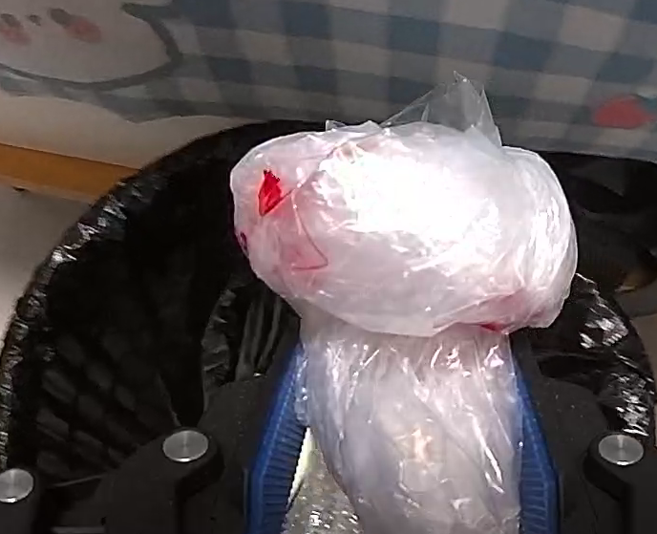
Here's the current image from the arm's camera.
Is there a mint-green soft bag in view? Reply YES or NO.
NO
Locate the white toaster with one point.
I can't tell, because I don't see any white toaster.
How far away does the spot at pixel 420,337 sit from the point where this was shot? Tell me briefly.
The spot at pixel 420,337 sits 0.094 m from the camera.
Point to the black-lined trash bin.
90,297
